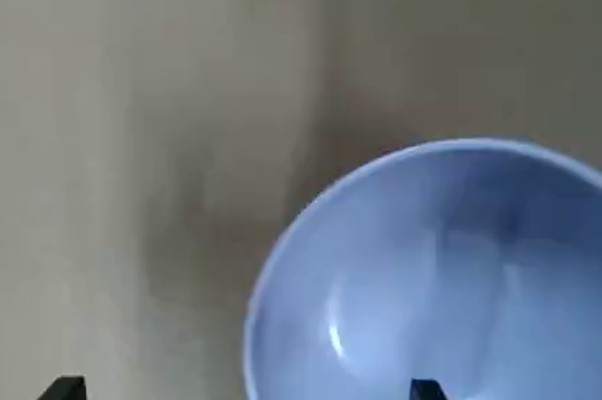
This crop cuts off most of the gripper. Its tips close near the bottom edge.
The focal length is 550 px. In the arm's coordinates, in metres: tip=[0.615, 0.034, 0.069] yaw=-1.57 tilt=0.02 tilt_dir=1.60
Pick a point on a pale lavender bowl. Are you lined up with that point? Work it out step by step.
Pale lavender bowl: pixel (475, 330)
Going straight down, the gripper lands at: (258, 352)
Gap right in the image ≈ 0.084 m
Gap up in the image ≈ -0.005 m, ignoring height (the point only appears above the landing spot because of the viewpoint)
Image right, in the arm's axes = (cos(yaw), sin(yaw)) = (cos(-1.57), sin(-1.57)) = (0.001, -1.000)
Image up, in the arm's axes = (-sin(yaw), cos(yaw)) = (1.000, 0.001)
Move = gap right × image right + gap up × image up = 0.084 × (0.001, -1.000) + (-0.005) × (1.000, 0.001) = (-0.005, -0.084) m
Target = tip + move = (0.615, 0.034) + (-0.005, -0.084) = (0.610, -0.050) m
Distance to move = √((-0.005)² + (-0.084)²) = 0.084 m
Lined up (within 0.02 m)? 0.084 ≥ 0.02, so no
